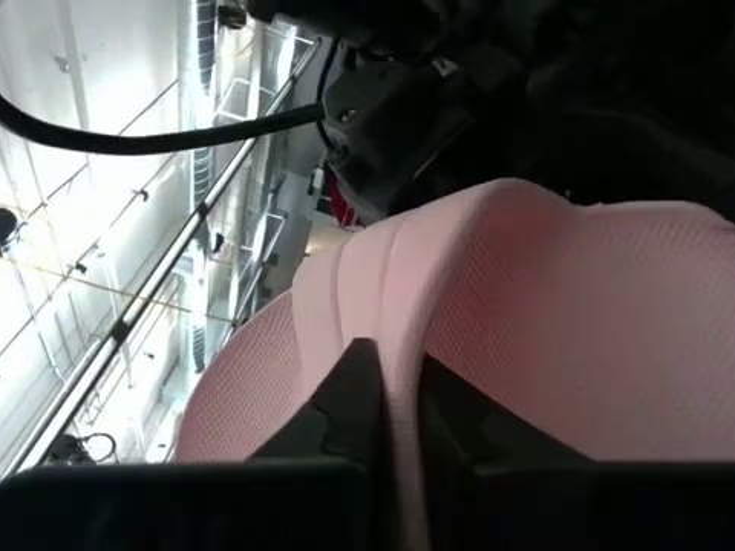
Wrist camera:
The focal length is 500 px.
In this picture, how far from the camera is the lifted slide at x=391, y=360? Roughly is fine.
It's roughly 9 centimetres from the lens.

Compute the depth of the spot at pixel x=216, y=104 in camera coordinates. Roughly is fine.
427 centimetres from the camera.

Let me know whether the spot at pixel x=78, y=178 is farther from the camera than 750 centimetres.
No.

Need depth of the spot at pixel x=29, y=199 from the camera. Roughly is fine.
The depth is 279 centimetres.

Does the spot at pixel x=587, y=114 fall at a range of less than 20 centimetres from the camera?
Yes.

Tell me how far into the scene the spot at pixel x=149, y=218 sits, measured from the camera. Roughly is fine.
Estimated at 401 centimetres.

